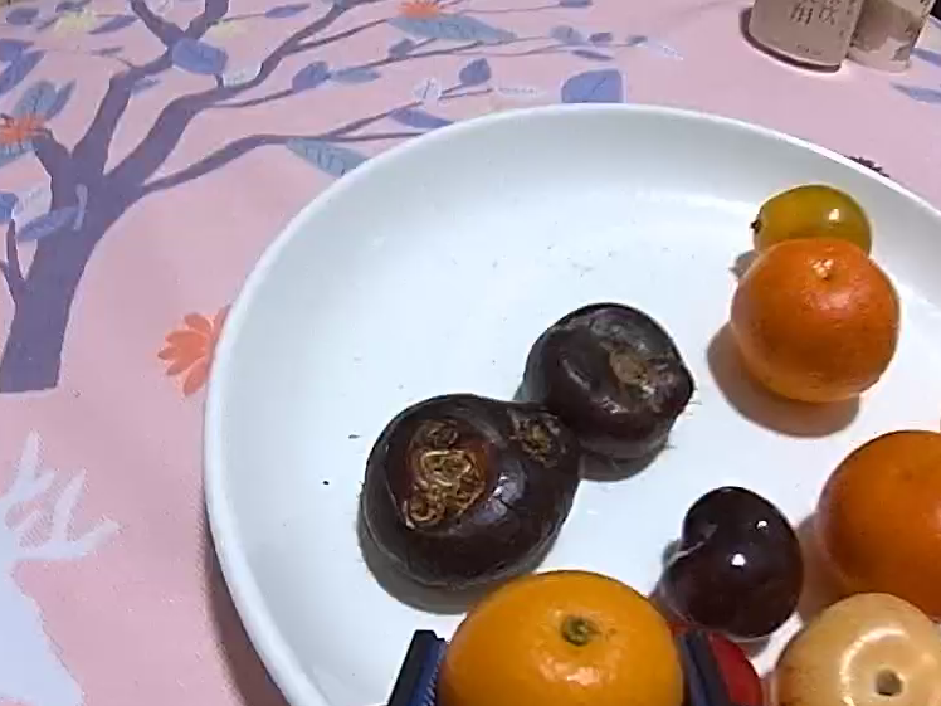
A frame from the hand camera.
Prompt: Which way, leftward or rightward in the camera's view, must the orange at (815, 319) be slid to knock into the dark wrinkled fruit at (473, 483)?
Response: Leftward

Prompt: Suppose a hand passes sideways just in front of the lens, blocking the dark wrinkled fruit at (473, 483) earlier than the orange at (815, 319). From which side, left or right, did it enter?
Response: Left

